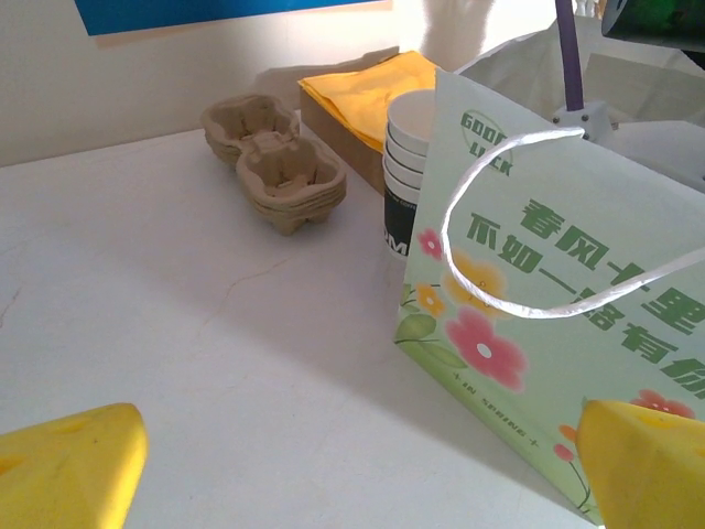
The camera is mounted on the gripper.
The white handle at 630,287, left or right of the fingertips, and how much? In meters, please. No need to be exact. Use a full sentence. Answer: Compared with the fingertips, the white handle at 630,287 sits off to the side by 0.11 meters right.
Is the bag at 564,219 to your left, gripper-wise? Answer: no
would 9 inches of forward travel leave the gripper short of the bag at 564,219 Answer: no
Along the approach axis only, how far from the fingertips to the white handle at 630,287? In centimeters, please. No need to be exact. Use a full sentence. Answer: The remaining forward travel before the fingers are even with the white handle at 630,287 is 9 centimeters.
